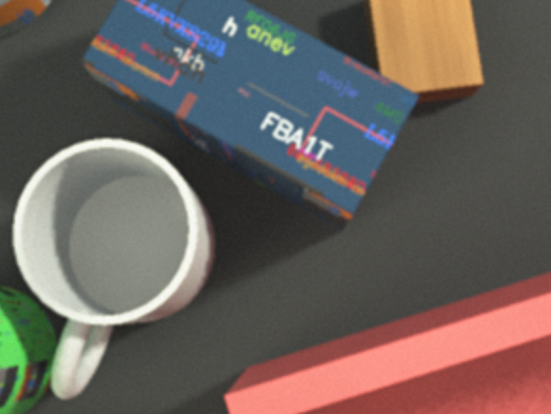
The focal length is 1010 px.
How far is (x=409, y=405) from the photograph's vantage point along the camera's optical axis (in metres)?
0.494

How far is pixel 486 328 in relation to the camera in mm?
332

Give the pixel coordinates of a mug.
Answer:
(110, 247)

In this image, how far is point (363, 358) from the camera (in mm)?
331

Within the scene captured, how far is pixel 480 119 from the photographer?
0.511 m

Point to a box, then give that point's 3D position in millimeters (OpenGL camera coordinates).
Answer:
(247, 89), at (-12, 50, -428)
